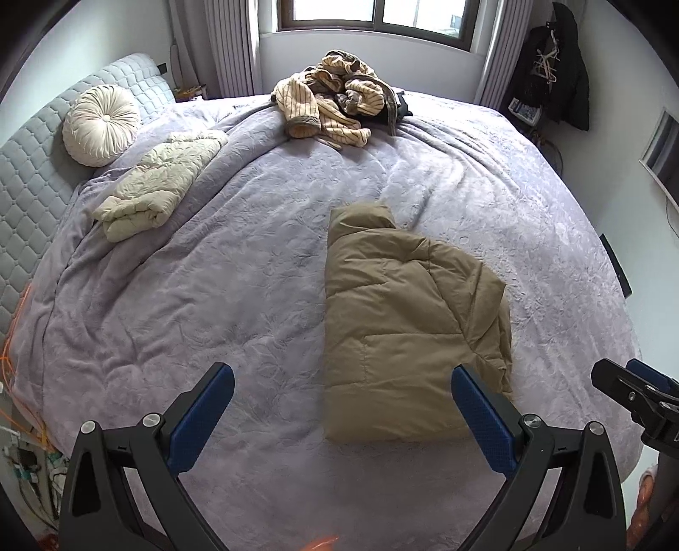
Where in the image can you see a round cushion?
(100, 125)

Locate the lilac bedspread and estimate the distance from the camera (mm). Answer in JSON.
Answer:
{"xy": [255, 271], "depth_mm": 502}

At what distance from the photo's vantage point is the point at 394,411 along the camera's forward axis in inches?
10.87

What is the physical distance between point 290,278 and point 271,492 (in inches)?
14.63

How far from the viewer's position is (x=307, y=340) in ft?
1.398

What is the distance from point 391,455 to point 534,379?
0.306m

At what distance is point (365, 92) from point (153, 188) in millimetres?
708

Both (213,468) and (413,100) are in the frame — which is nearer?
(213,468)

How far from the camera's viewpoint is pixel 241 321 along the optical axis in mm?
448

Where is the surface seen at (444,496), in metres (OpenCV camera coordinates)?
(0.155, 0.309, 0.287)

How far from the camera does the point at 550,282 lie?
19.38 inches

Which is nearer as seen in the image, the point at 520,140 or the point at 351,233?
the point at 351,233

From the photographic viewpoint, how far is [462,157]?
0.729 metres

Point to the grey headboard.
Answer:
(26, 178)

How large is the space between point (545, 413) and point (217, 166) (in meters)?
0.944

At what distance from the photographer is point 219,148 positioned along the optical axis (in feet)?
2.085

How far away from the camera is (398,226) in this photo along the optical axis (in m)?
0.546

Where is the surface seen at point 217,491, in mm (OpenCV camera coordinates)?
(-191, 309, 288)

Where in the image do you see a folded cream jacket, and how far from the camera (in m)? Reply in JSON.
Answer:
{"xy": [157, 182], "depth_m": 0.498}

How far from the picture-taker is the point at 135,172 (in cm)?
52.9

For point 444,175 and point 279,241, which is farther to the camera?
point 444,175

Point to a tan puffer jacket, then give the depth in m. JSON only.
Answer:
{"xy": [408, 326], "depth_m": 0.326}
